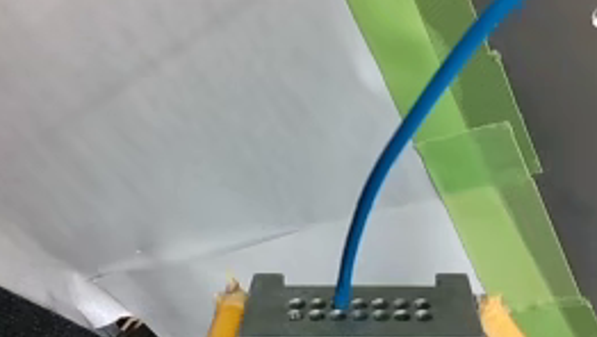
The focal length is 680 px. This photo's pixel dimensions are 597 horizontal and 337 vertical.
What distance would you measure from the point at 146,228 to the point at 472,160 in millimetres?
207

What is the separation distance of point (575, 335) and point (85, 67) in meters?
0.256

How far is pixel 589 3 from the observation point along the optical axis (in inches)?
8.53

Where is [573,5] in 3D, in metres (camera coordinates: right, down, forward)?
(0.088, -0.052, 0.219)

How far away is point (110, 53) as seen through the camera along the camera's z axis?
32.2 centimetres

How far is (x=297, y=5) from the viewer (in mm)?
262

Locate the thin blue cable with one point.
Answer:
(354, 240)

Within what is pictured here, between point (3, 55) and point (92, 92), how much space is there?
4.8 centimetres

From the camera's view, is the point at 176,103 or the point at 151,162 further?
the point at 151,162

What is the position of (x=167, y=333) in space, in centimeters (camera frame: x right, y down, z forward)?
(-8.9, 11.2, 46.6)

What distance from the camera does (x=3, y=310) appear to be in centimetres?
47.9

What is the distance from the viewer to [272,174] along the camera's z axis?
321mm

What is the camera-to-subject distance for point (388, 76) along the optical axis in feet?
0.855

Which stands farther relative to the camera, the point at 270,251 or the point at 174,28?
the point at 270,251

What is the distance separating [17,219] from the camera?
1.438 feet

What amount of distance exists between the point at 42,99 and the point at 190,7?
4.60 inches

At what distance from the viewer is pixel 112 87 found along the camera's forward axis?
336 millimetres

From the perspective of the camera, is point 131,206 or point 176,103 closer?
point 176,103
